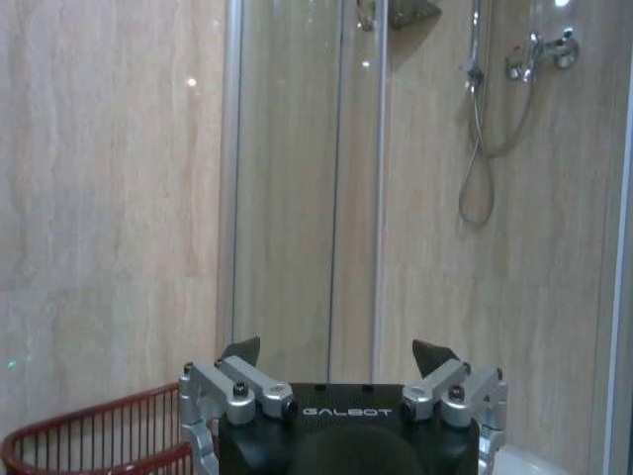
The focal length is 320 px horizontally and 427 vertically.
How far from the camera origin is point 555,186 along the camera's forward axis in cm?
106.6

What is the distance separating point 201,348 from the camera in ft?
2.75

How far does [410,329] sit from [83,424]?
3.666 feet

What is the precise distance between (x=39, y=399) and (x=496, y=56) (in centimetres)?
151.0

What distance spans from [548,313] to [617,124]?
459 millimetres

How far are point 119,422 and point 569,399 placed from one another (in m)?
1.27

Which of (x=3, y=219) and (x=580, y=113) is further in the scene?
(x=580, y=113)

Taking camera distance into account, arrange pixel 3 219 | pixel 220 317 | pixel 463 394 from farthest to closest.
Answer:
1. pixel 220 317
2. pixel 3 219
3. pixel 463 394

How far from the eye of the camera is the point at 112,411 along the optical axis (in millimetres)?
692

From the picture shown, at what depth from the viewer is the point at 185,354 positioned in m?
0.81

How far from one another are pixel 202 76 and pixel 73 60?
10.45 inches

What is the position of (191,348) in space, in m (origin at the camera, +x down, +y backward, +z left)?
(0.206, -0.823, 0.334)

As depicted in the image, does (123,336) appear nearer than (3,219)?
No

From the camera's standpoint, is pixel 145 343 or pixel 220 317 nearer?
pixel 145 343

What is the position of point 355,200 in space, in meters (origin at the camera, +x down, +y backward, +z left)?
(-0.059, -0.622, -0.064)

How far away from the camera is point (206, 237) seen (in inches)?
33.09

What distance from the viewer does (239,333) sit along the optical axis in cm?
84.1

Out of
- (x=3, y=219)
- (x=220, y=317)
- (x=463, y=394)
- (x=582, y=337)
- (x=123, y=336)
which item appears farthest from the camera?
(x=582, y=337)

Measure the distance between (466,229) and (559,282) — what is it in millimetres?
321

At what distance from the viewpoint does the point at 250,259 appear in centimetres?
82.1

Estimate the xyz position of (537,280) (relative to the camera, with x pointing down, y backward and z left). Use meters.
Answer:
(0.100, -1.091, -0.728)

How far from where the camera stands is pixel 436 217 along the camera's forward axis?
131.6cm

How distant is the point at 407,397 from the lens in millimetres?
136
